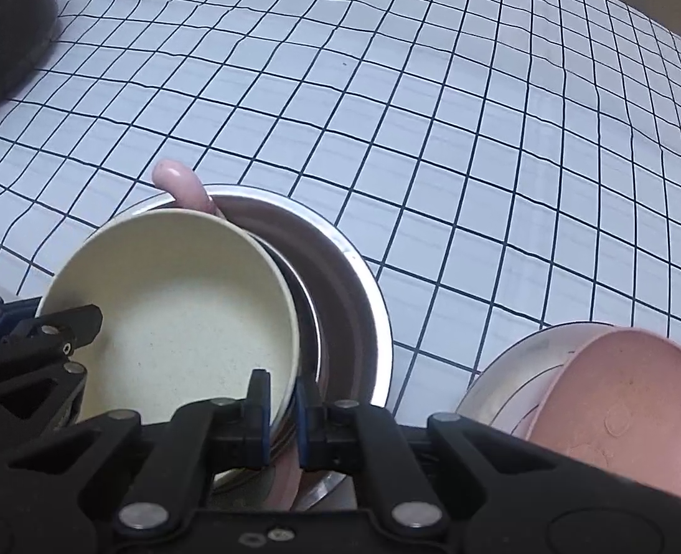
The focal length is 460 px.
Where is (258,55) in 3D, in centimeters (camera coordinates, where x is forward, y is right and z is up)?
(37.5, -6.9, 19.7)

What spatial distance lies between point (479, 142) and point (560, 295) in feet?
0.440

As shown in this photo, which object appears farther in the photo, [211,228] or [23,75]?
[23,75]

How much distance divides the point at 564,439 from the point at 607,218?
7.27 inches

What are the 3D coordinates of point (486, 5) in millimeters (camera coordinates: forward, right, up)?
(434, 171, 298)

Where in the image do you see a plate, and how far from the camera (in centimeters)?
(504, 379), 23.7 centimeters

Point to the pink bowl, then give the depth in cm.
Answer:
(647, 410), 23.1 cm

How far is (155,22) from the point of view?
1.309 feet

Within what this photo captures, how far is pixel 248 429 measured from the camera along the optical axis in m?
0.094

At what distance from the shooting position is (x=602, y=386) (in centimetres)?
23.6

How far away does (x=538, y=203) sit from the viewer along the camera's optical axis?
322mm

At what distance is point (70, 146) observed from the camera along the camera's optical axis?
0.325 meters

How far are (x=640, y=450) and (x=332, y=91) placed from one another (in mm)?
345

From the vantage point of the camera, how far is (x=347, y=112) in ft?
1.143

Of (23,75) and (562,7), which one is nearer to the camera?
(23,75)

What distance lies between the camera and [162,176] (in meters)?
0.208

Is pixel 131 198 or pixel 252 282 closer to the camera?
pixel 252 282

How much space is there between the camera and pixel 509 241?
1.006 ft

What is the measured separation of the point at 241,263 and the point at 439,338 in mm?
153
